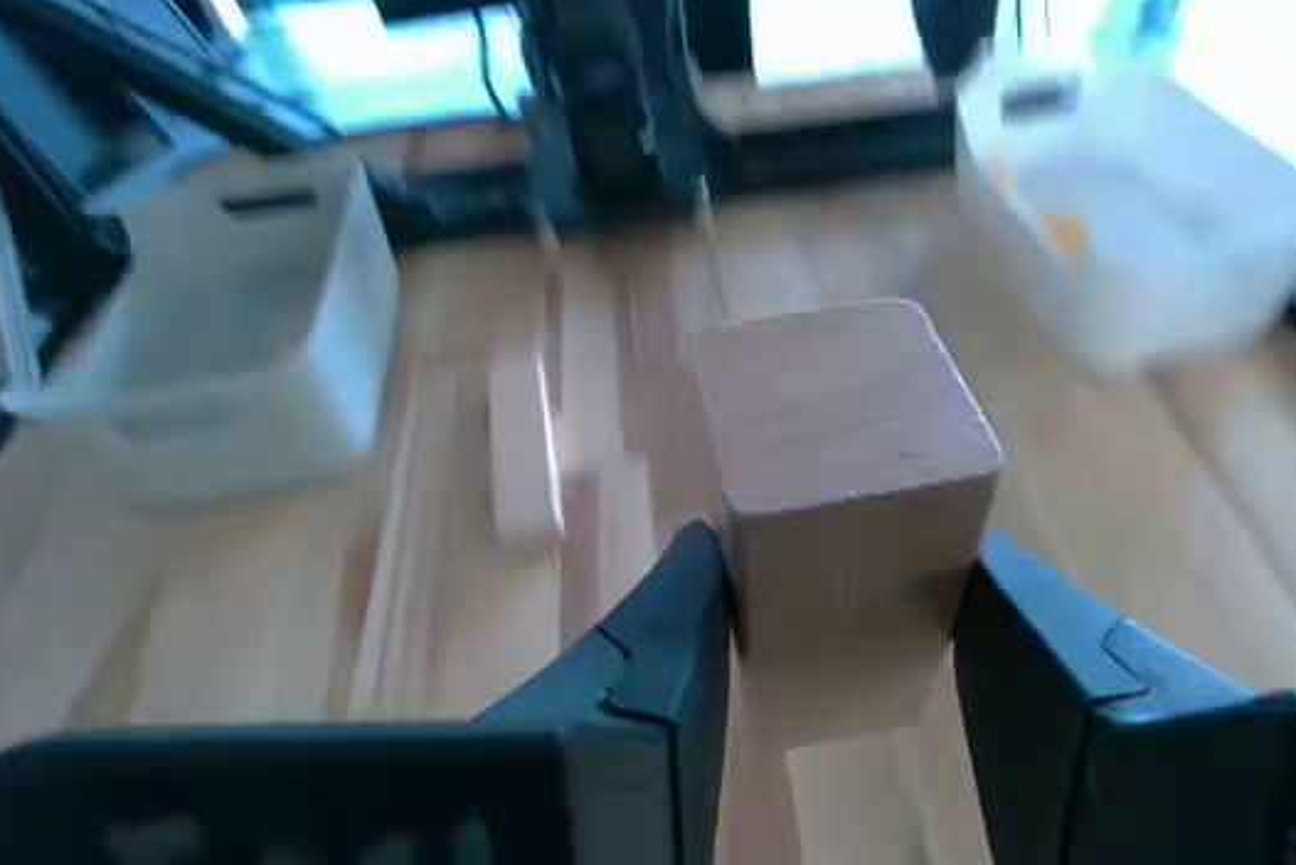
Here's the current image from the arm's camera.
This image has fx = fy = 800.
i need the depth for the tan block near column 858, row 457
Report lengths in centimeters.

Looks like 8.3 centimeters.

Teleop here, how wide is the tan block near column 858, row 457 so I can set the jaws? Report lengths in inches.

Close to 1.1 inches.

